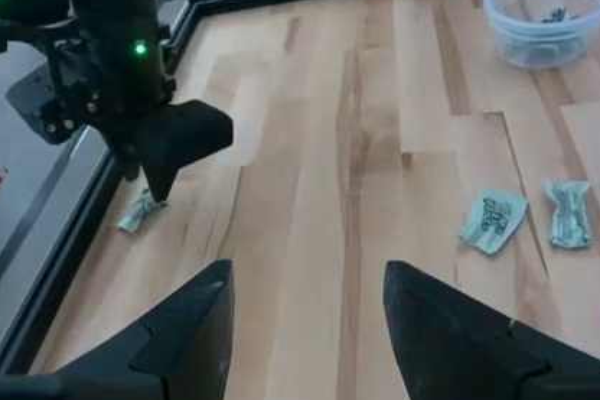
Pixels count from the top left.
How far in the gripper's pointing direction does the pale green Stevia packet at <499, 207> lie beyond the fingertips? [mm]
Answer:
The pale green Stevia packet at <499, 207> is 216 mm ahead.
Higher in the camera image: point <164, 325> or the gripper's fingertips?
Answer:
In the camera image, the gripper's fingertips appear higher than point <164, 325>.
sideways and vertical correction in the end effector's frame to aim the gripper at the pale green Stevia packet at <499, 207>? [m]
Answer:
The in-plane displacement from the gripper axis to the pale green Stevia packet at <499, 207> amounts to 0.155 m right and 0.063 m down.
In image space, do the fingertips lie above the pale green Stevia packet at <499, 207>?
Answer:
No.
